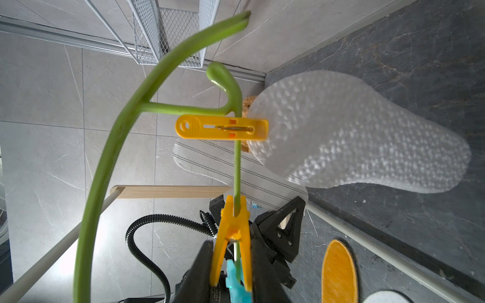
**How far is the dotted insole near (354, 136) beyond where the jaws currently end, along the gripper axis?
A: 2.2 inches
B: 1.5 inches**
A

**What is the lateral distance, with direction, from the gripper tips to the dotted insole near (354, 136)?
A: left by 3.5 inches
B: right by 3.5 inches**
B

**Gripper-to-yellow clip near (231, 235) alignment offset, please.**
Left by 0.1 inches; up by 0.1 inches.

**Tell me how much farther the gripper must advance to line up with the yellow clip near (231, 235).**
0.2 inches.

